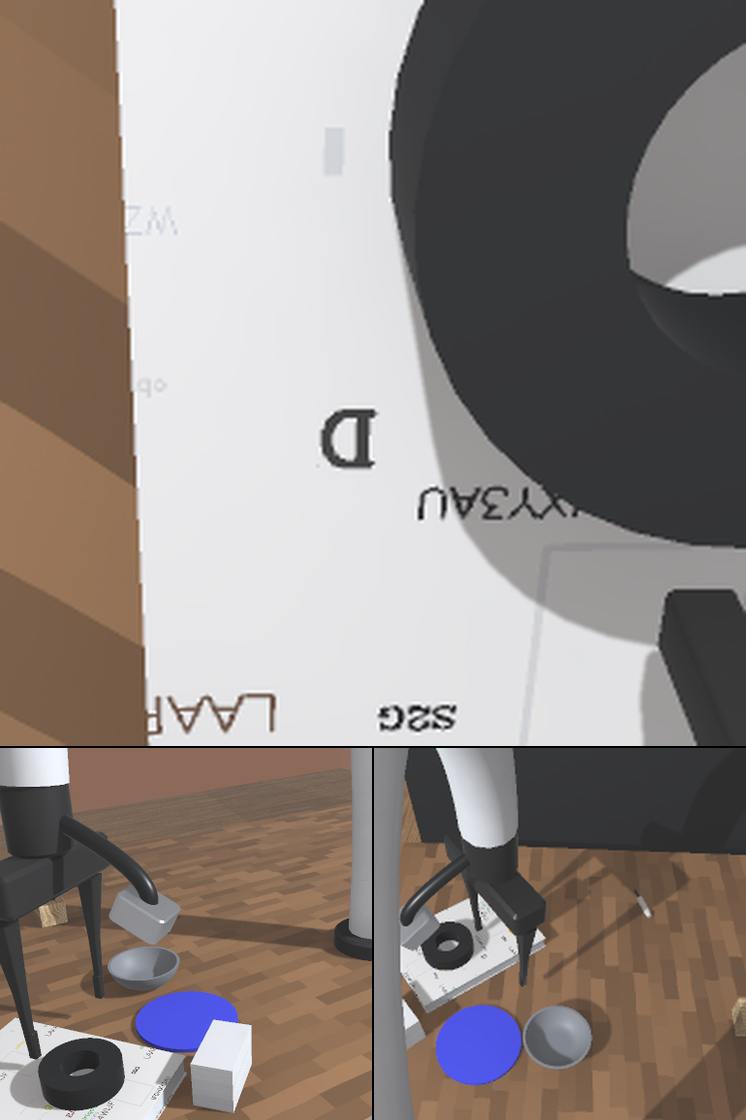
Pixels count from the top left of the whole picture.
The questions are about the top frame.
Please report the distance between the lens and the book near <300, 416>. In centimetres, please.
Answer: 13.9 cm
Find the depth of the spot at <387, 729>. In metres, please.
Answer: 0.159 m
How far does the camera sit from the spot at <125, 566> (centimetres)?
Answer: 16.8 cm
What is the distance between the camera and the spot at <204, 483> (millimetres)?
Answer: 141 mm
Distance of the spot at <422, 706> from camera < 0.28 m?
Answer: yes
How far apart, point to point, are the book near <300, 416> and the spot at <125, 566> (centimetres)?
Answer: 4.2 cm
